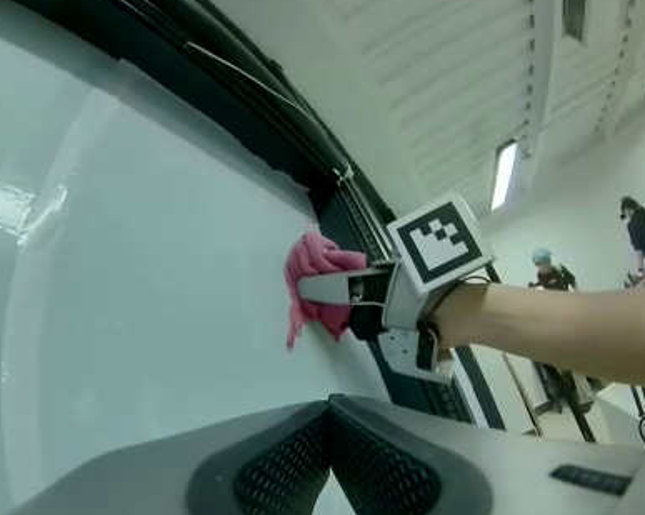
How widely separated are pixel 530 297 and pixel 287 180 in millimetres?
451

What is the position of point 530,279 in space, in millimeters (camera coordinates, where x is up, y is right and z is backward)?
(-236, 2682, -2671)

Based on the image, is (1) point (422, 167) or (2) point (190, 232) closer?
(2) point (190, 232)

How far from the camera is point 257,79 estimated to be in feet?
1.036

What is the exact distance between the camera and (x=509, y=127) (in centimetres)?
210.9

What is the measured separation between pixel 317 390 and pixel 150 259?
188 mm

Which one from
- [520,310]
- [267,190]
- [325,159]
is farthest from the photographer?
[325,159]

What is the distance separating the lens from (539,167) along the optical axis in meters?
2.905

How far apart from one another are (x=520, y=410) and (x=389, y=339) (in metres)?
3.481

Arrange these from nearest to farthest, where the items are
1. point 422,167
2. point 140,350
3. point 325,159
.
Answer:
1. point 140,350
2. point 325,159
3. point 422,167

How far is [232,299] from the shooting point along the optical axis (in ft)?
0.672

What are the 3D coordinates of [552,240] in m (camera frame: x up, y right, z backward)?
(0.276, 3.013, -2.612)

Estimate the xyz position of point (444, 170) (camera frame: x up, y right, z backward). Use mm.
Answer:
(927, 1268, -2436)

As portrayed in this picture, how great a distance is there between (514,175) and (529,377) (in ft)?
7.851

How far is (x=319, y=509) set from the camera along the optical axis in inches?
5.45

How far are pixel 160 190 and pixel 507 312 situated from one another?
0.312 metres

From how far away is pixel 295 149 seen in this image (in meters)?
0.442

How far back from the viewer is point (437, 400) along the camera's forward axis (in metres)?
0.313

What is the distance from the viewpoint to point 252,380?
173 mm

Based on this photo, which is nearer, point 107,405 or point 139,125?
point 107,405

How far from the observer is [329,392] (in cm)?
23.8

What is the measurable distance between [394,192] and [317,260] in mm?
2270

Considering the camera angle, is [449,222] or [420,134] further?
[420,134]
